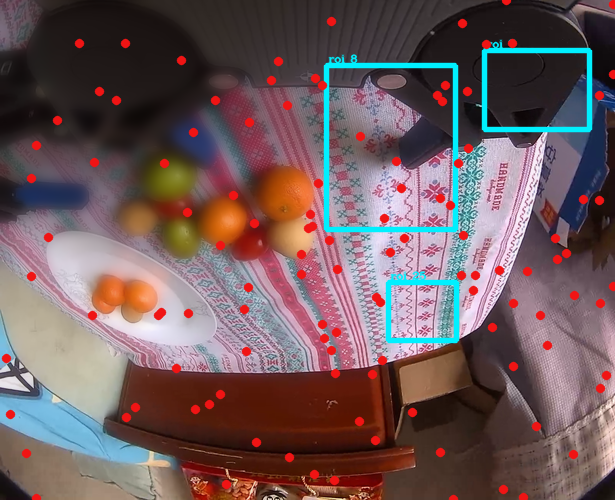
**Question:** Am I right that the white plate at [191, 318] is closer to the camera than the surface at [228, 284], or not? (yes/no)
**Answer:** no

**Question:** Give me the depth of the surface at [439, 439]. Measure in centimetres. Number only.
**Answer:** 52.4

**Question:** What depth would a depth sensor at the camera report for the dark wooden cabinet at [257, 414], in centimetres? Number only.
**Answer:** 32.3

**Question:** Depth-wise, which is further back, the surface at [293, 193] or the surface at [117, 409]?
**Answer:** surface at [117, 409]

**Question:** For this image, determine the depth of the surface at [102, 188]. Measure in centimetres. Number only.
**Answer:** 16.5

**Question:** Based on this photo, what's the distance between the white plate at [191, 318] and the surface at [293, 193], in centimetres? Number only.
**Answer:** 20.3

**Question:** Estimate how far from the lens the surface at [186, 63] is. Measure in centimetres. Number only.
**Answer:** 5.0

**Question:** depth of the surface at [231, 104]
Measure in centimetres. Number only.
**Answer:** 13.1

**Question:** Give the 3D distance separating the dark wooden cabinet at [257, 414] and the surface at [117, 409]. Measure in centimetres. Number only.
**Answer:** 30.0

